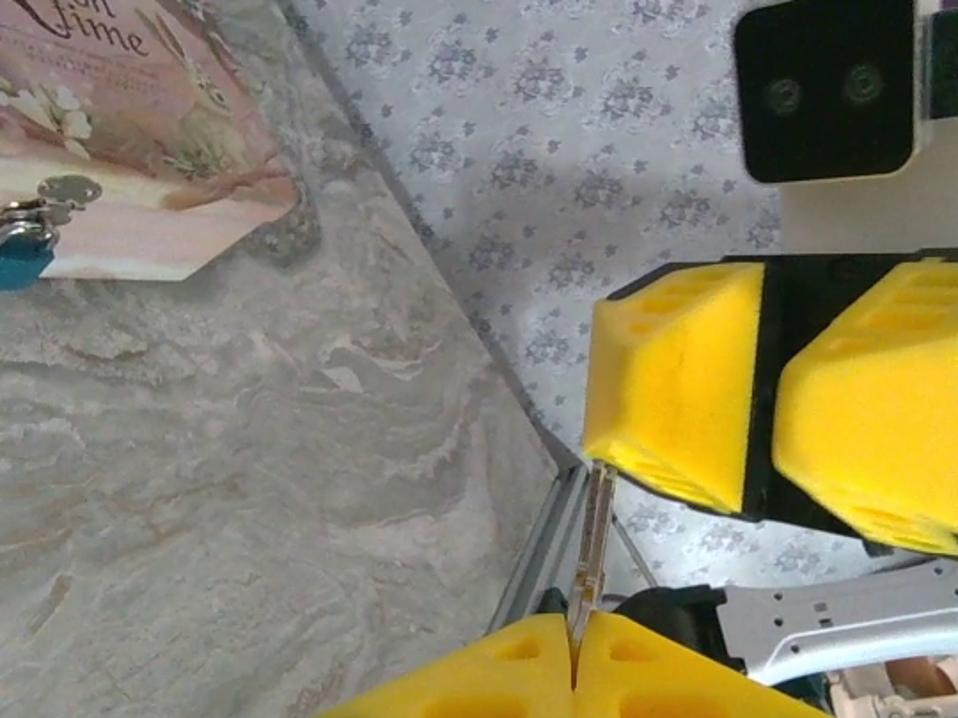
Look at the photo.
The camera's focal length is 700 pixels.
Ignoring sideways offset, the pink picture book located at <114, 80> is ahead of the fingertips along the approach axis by 23.9 cm.
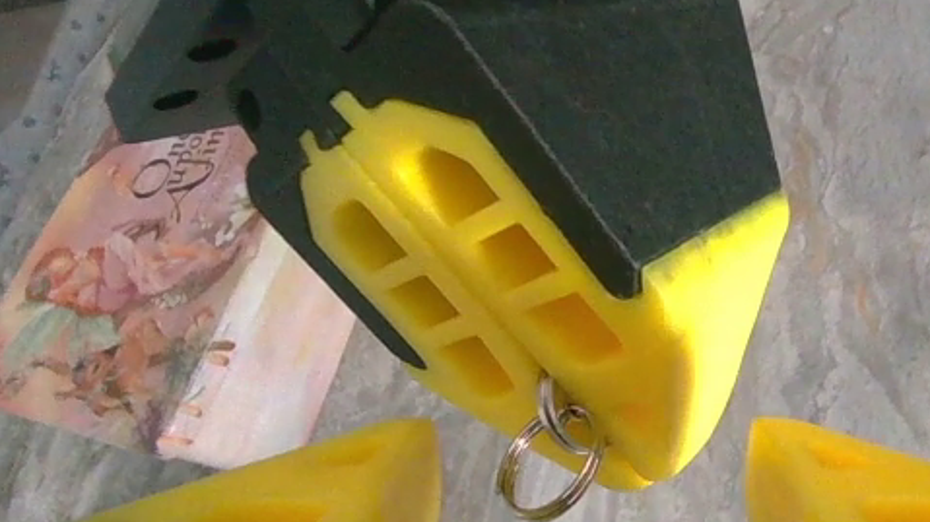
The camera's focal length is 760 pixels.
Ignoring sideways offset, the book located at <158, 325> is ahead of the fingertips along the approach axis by 22.4 cm.
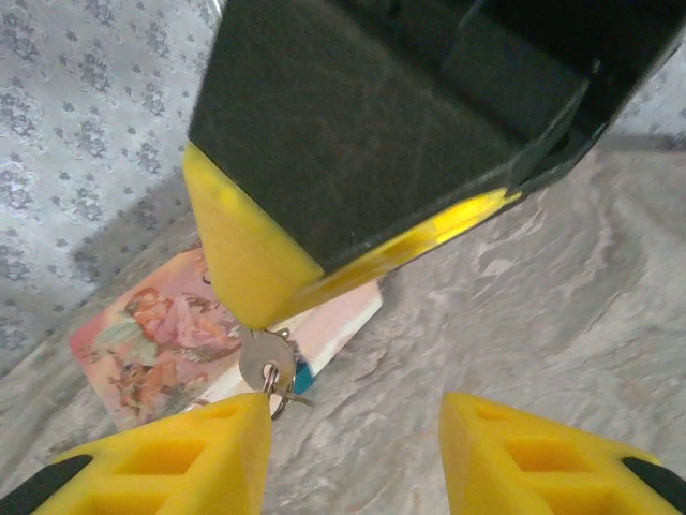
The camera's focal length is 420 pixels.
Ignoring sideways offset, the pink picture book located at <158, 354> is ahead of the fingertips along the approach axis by 20.2 cm.
